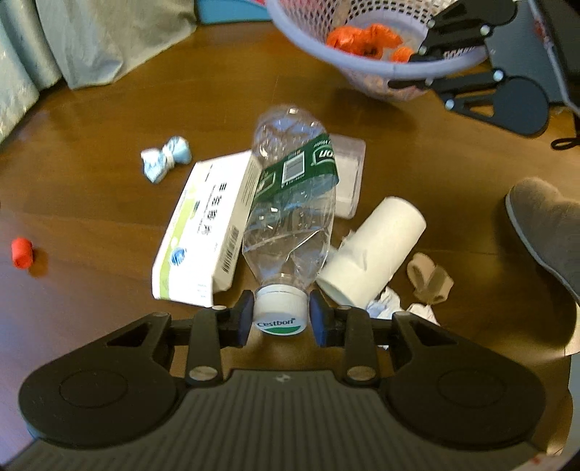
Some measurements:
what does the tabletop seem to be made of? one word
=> wood
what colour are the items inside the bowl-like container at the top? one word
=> orange
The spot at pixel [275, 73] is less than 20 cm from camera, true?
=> no
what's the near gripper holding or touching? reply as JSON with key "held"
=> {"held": "clear bottle with white cap"}
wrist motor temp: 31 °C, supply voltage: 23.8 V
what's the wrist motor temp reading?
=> 31 °C
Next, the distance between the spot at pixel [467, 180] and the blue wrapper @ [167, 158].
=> approx. 36.5 cm
